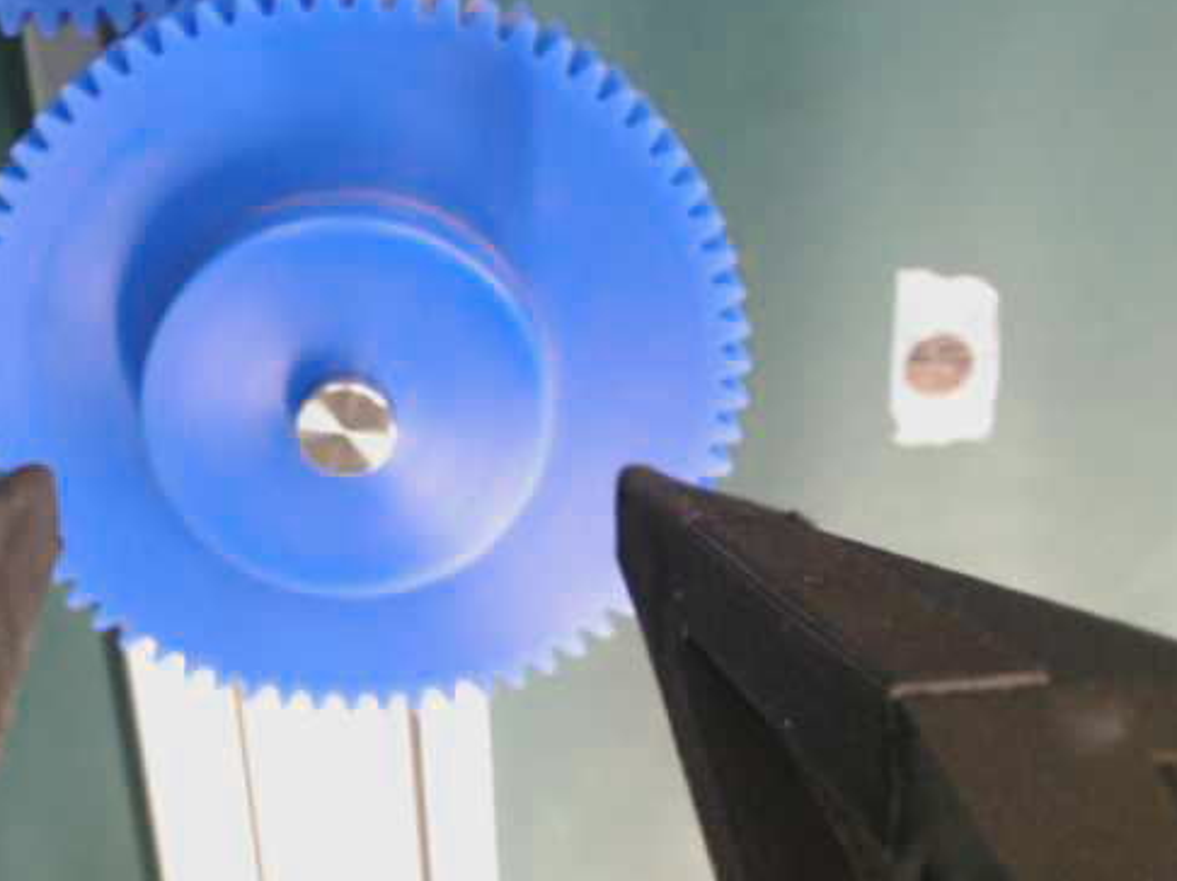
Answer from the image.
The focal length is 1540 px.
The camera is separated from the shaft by 0.184 m.
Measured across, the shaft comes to 0.012 m.
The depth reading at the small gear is 0.184 m.
